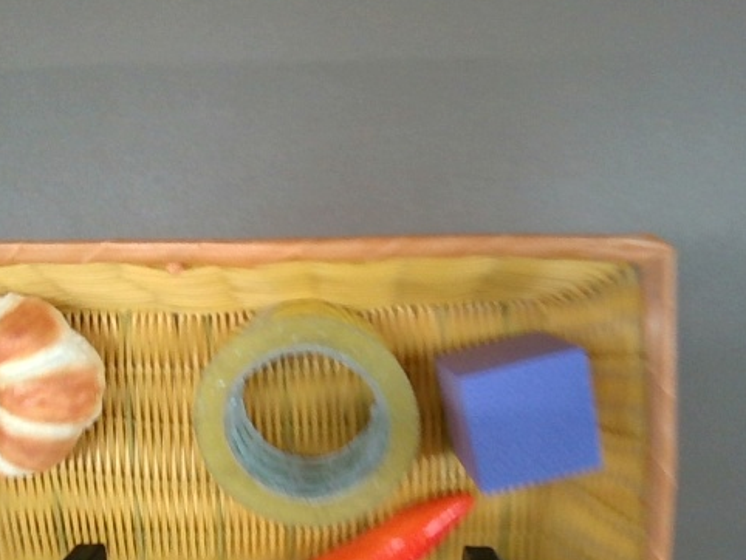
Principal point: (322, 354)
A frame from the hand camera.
**Question:** Using a camera-centered coordinate system with x right, y down, z forward, where is the tape, in centimeters?
**Answer:** [0.8, 6.9, 31.4]

